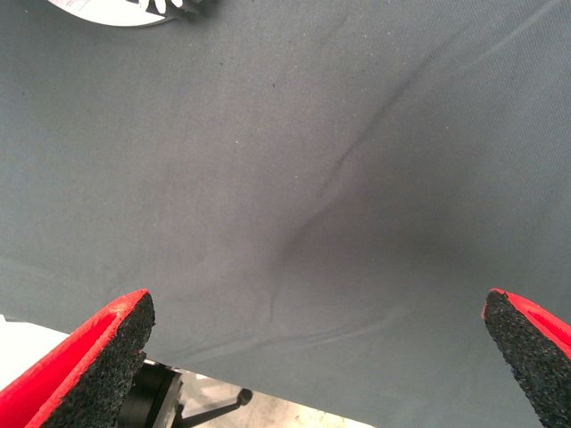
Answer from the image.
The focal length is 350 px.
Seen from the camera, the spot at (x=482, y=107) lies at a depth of 185 millimeters.
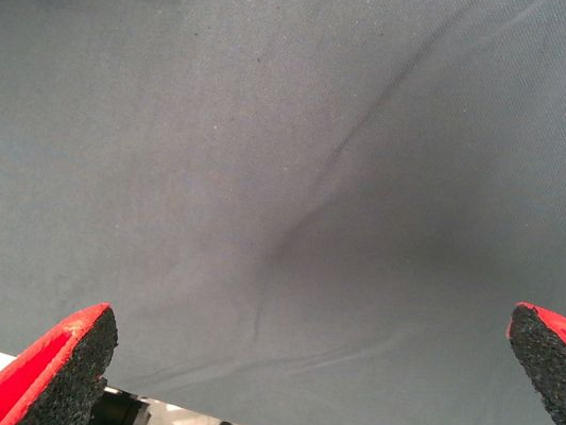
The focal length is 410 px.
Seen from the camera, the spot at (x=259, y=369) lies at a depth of 259 millimeters.
